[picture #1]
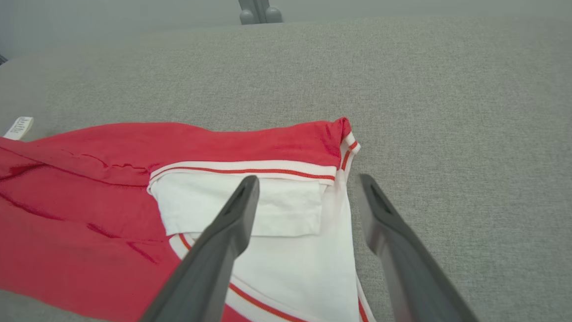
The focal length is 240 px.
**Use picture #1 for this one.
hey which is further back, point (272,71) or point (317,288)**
Point (272,71).

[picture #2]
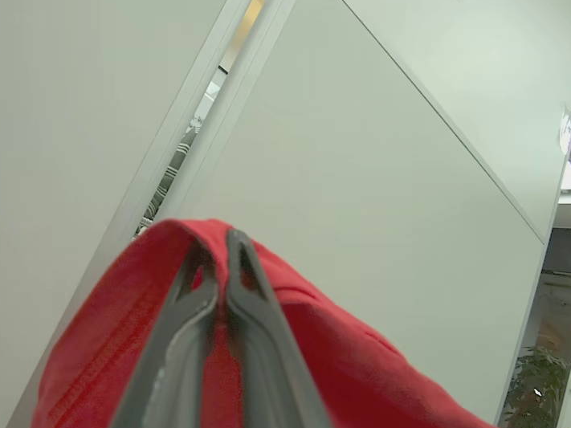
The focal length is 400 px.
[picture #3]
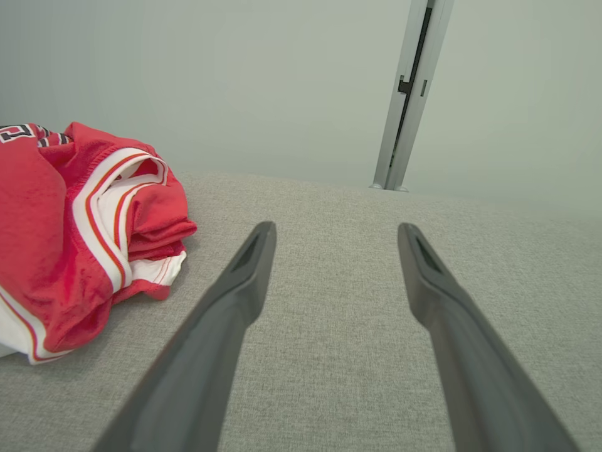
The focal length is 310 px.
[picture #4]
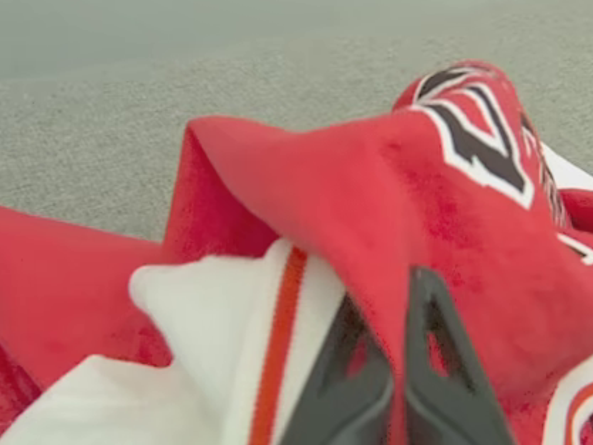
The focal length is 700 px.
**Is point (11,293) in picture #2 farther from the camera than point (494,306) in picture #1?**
Yes.

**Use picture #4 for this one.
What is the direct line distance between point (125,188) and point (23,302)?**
3.5 inches.

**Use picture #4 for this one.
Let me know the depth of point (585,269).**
4.9 inches.

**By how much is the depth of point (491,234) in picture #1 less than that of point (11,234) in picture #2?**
6.2 inches.

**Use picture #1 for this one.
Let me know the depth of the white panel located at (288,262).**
6.9 inches.

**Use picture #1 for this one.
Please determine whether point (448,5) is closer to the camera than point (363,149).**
No.

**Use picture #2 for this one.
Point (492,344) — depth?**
38.4 inches.

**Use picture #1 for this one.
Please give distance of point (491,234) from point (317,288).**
5.5 inches.

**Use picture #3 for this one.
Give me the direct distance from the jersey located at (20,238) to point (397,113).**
26.8 inches.

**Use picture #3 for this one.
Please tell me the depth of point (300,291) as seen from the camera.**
10.5 inches.

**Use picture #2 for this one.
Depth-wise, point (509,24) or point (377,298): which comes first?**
Point (377,298).

